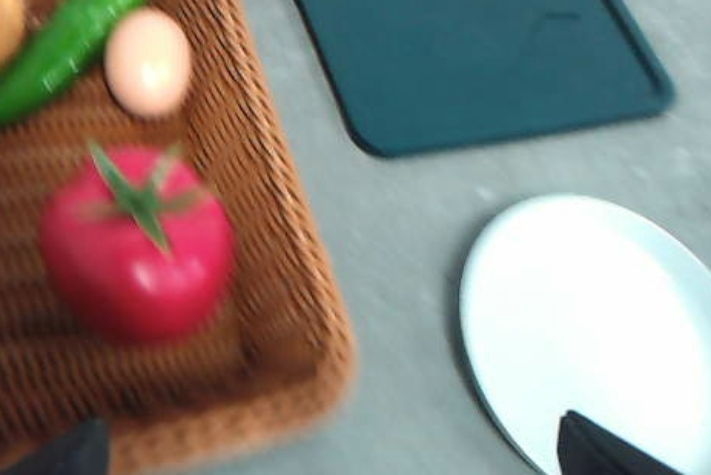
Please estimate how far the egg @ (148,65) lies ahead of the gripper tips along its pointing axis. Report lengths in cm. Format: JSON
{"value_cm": 26.3}
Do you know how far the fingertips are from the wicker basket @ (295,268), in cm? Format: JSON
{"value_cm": 19.6}
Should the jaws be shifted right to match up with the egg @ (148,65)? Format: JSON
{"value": false}
